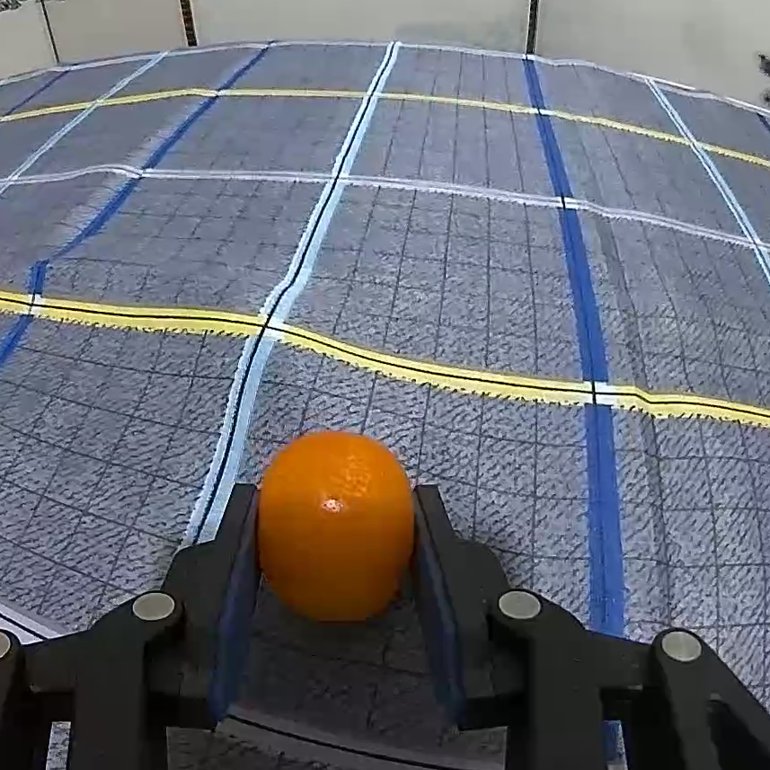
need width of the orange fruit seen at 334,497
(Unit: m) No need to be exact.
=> ~0.03 m.
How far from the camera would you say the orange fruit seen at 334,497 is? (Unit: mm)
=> ~98 mm.
